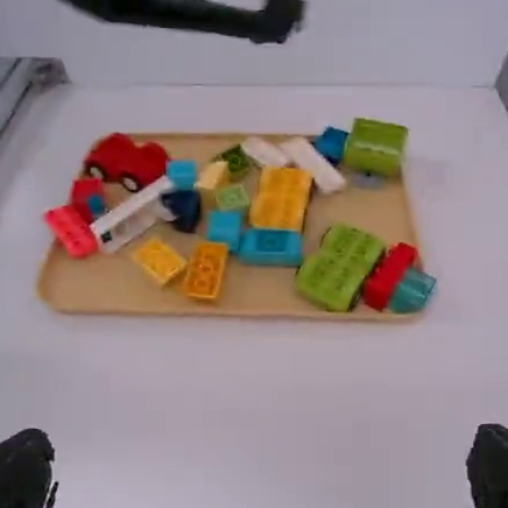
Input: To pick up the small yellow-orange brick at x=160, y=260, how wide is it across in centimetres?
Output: 3.6
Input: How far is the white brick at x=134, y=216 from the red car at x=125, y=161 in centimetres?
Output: 9.0
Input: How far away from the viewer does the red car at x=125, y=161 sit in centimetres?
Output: 52.3
